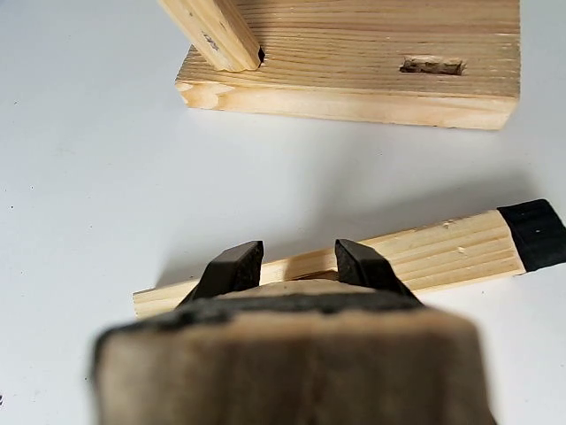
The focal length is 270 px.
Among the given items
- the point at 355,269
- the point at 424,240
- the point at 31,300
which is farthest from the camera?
the point at 31,300

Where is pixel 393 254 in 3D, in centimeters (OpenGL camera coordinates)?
(5.7, -1.4, -14.9)

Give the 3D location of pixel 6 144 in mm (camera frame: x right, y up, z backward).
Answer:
(-302, 90, -280)

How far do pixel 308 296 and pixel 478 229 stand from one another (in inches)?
5.06

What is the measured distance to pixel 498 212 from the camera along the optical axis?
5.77 inches

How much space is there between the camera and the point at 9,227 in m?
0.24

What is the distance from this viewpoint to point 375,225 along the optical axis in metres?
0.18

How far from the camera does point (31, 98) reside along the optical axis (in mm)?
300

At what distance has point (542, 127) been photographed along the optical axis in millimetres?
179

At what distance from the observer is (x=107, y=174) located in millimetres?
239

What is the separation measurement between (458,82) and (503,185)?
0.07 metres

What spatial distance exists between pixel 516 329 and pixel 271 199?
0.538ft

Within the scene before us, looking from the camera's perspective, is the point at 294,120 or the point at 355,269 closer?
the point at 355,269

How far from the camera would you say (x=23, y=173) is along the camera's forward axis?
0.26 metres

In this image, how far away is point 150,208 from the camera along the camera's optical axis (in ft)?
0.71

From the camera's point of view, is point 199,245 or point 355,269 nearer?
point 355,269

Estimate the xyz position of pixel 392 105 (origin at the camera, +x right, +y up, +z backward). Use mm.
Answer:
(68, 83, -180)

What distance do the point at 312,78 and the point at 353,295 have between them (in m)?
0.17

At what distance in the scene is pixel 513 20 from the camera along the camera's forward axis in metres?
0.17

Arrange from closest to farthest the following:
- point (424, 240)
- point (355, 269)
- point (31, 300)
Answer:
point (355, 269), point (424, 240), point (31, 300)

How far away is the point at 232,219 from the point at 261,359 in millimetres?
159

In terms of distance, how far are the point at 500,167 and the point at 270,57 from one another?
0.18m

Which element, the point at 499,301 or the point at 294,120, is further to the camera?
the point at 294,120
